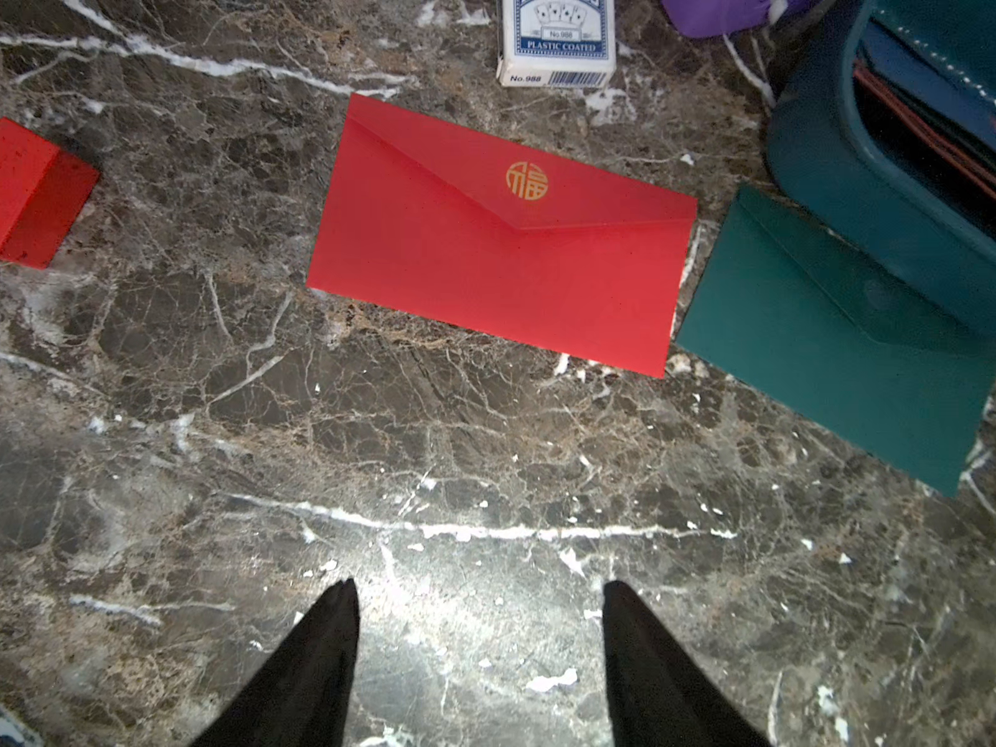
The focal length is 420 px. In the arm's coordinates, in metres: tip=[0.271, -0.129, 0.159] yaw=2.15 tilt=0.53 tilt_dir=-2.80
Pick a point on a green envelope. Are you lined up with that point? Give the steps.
Green envelope: at (802, 317)
Going straight down, the gripper lands at: (434, 468)
Offset right in the image: about 0.239 m
Offset up in the image: about 0.086 m
Image right, in the arm's axes = (cos(yaw), sin(yaw)) = (cos(2.15), sin(2.15)) = (-0.547, 0.837)
Image up, in the arm's axes = (-sin(yaw), cos(yaw)) = (-0.837, -0.547)
Move = offset right * image right + offset up * image up = 0.239 * (-0.547, 0.837) + 0.086 * (-0.837, -0.547) = (-0.203, 0.153) m
New position = tip + move = (0.271, -0.129) + (-0.203, 0.153) = (0.068, 0.024) m
Length of the move = sqrt((-0.203)^2 + 0.153^2) = 0.254 m
Lined up (within 0.02 m)? 0.254 >= 0.02, so no
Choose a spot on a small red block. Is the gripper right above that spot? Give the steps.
Small red block: at (22, 193)
Going straight down, the gripper lands at: (434, 468)
Offset right in the image: about -0.198 m
Offset up in the image: about 0.131 m
Image right, in the arm's axes = (cos(yaw), sin(yaw)) = (cos(2.15), sin(2.15)) = (-0.547, 0.837)
Image up, in the arm's axes = (-sin(yaw), cos(yaw)) = (-0.837, -0.547)
Move = offset right * image right + offset up * image up = -0.198 * (-0.547, 0.837) + 0.131 * (-0.837, -0.547) = (-0.001, -0.237) m
New position = tip + move = (0.271, -0.129) + (-0.001, -0.237) = (0.270, -0.366) m
Length of the move = sqrt((-0.001)^2 + (-0.237)^2) = 0.237 m
Lined up (within 0.02 m)? 0.237 >= 0.02, so no
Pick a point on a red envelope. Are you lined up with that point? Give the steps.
Red envelope: at (474, 231)
Going straight down, the gripper lands at: (434, 468)
Offset right in the image: about 0.024 m
Offset up in the image: about 0.131 m
Image right, in the arm's axes = (cos(yaw), sin(yaw)) = (cos(2.15), sin(2.15)) = (-0.547, 0.837)
Image up, in the arm's axes = (-sin(yaw), cos(yaw)) = (-0.837, -0.547)
Move = offset right * image right + offset up * image up = 0.024 * (-0.547, 0.837) + 0.131 * (-0.837, -0.547) = (-0.123, -0.052) m
New position = tip + move = (0.271, -0.129) + (-0.123, -0.052) = (0.148, -0.181) m
Length of the move = sqrt((-0.123)^2 + (-0.052)^2) = 0.134 m
Lined up (within 0.02 m)? 0.134 >= 0.02, so no
